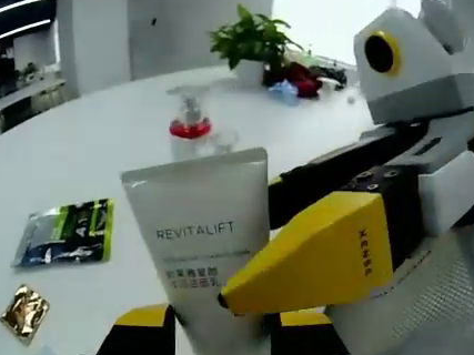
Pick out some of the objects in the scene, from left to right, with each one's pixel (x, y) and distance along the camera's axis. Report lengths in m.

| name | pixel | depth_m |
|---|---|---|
| black green snack packet | [77, 233] | 0.281 |
| clear bottle with red | [190, 132] | 0.229 |
| green potted plant | [251, 44] | 0.740 |

